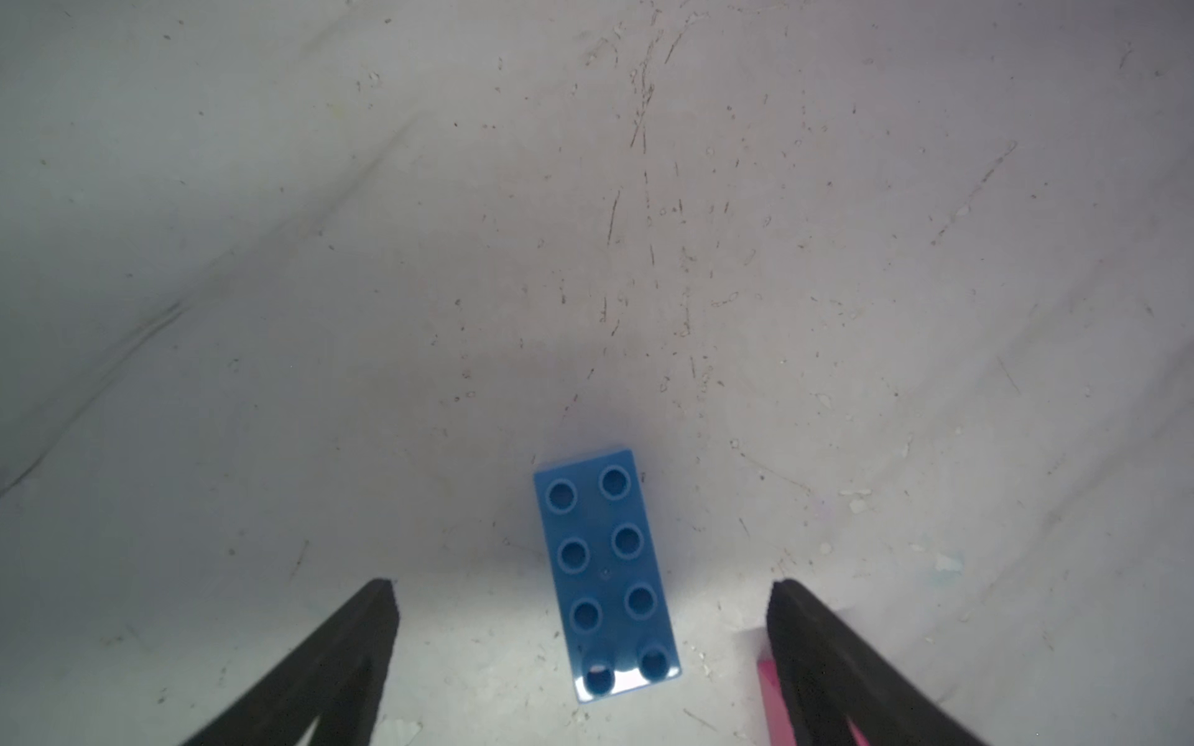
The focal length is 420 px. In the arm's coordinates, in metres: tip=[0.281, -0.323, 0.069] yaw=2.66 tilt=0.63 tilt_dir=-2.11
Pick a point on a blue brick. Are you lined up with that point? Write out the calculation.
Blue brick: pixel (607, 575)
Spot straight below the gripper: (584, 568)
Error right in the image ≈ 0.007 m
Error up in the image ≈ -0.002 m
Image right, in the arm's axes = (cos(yaw), sin(yaw)) = (cos(2.66), sin(2.66)) = (-0.886, 0.463)
Image up, in the arm's axes = (-sin(yaw), cos(yaw)) = (-0.463, -0.886)
Move = error right * image right + error up * image up = 0.007 * (-0.886, 0.463) + (-0.002) * (-0.463, -0.886) = (-0.005, 0.005) m
Goal = tip + move = (0.281, -0.323) + (-0.005, 0.005) = (0.276, -0.318) m
Length of the move = sqrt((-0.005)^2 + 0.005^2) = 0.007 m
Lined up (within 0.02 m)? 0.007 < 0.02, so yes
